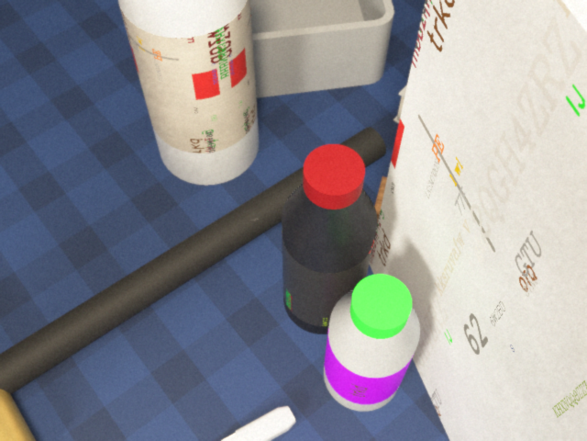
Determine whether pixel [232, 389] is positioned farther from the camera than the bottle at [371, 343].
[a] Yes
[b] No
[a]
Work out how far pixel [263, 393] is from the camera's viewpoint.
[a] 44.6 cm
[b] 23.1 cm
[a]
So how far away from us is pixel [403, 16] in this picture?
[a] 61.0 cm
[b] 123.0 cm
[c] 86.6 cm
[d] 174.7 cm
[a]
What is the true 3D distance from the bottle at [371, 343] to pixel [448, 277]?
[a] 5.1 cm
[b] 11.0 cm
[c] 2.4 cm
[a]
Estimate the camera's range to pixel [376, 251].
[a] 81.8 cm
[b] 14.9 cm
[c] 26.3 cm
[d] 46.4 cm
[d]
